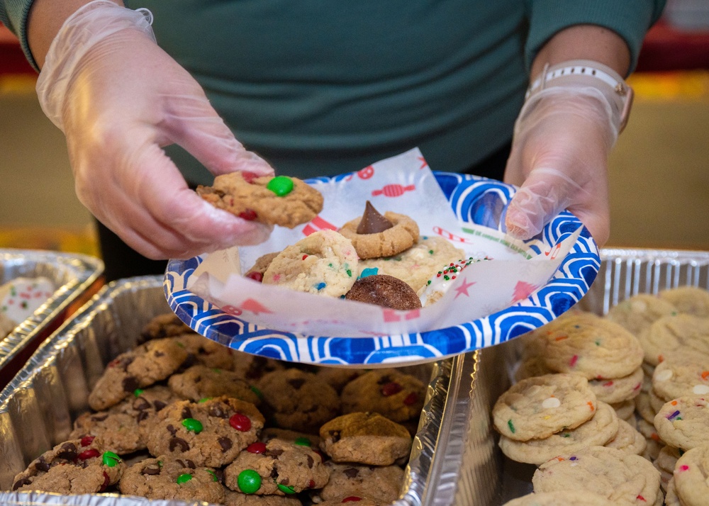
- depth of the watch band
Give it in centimetres. Tell me briefly.
- The camera is 69.9 centimeters from the watch band.
- Quick one: depth of the cookie at [264, 198]? Give it in centimetres. Tell me briefly.
- 55.0 centimeters.
- How much distance separates the camera from the blue paper plate? Give it in centimetres. Tell me briefly.
- I'd estimate 51.2 centimeters.
- need distance the watch band at [588, 78] to the latex glove at [562, 161]
Give it in centimetres. Tell me briefly.
- Around 9.0 centimeters.
- The cookie at [264, 198] is how far from the point at [14, 434]? Give it in centimetres. Tell me briefly.
- My estimate is 22.5 centimeters.
- The point at [425, 335] and the point at [14, 434]: which of them is farther from the lens? Tell me briefly.
- The point at [14, 434] is deeper.
- What's the z-distance of the point at [120, 217] from the camera? Give it in centimetres. Tell me briefly.
- It's about 56.7 centimeters away.
- how far between the point at [425, 335] and the blue paper plate at [408, 346]
Give it in centimetres. Tell me briefly.
- Roughly 1.3 centimeters in a straight line.
